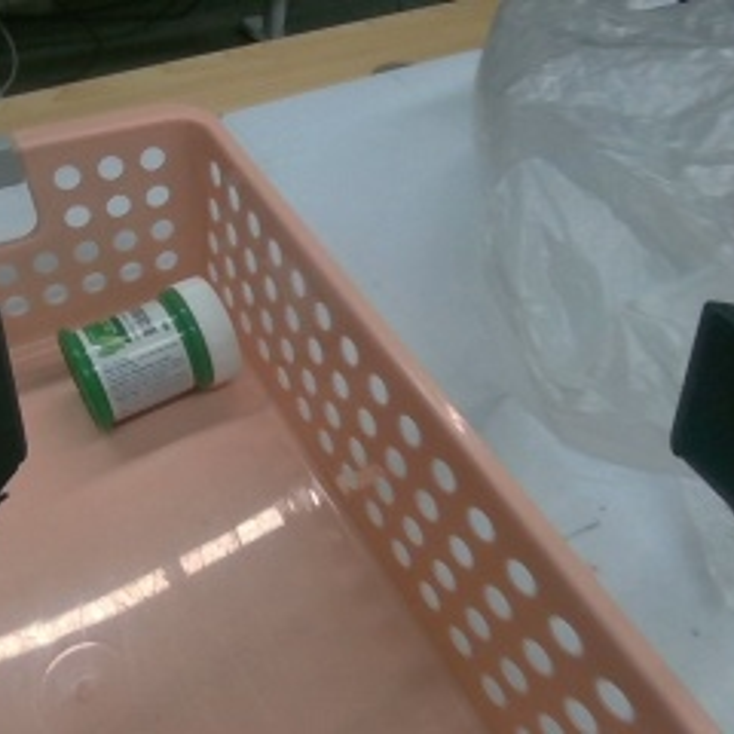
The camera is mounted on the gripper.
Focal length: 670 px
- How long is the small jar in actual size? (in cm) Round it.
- Looks like 5 centimeters.
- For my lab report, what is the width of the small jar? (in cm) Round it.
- 3 centimeters or so.
